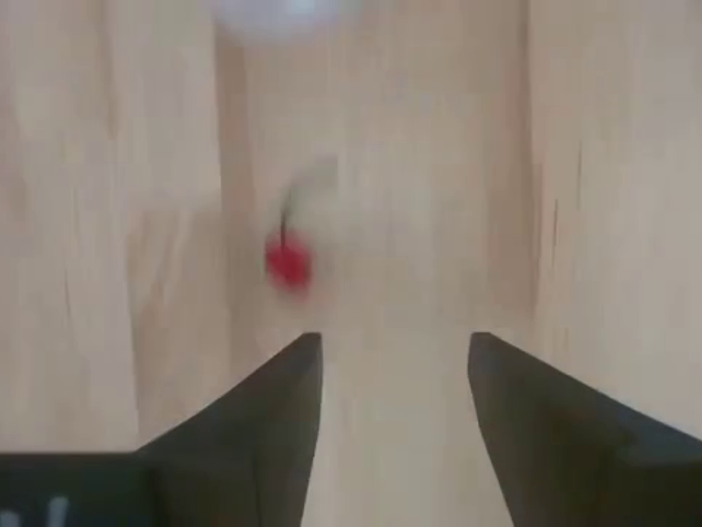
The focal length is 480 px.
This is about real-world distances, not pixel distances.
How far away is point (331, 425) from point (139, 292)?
0.108m

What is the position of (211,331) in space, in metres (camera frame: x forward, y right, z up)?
(0.219, -0.064, -0.031)

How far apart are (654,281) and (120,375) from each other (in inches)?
9.77

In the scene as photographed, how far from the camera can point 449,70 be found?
8.17 inches

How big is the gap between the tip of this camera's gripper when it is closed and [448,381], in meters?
0.117

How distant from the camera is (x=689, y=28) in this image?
202 millimetres

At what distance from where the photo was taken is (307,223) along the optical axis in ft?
0.703

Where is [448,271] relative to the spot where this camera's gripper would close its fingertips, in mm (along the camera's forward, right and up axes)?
(104, 32, 16)

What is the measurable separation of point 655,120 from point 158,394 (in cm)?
25.6

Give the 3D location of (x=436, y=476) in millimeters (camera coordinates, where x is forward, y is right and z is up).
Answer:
(218, 40, -99)

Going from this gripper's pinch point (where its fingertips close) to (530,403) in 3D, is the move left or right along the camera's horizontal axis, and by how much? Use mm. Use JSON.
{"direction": "right", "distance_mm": 17}

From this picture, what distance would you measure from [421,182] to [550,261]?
0.067 m

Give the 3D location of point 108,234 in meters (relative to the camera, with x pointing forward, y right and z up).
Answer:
(0.219, -0.111, 0.013)

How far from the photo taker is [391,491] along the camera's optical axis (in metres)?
0.220

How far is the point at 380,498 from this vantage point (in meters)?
0.220

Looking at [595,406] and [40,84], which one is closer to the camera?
[595,406]

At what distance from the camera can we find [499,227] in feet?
0.690

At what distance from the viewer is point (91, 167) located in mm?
218

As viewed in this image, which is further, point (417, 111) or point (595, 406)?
point (417, 111)

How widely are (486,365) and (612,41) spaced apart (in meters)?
0.182

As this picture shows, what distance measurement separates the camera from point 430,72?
20.8cm

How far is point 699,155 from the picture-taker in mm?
205

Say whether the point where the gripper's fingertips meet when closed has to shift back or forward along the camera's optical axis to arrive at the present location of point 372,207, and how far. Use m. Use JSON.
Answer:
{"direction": "forward", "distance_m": 0.104}

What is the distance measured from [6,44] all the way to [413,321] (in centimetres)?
22.4

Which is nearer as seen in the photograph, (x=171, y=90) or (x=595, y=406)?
(x=595, y=406)
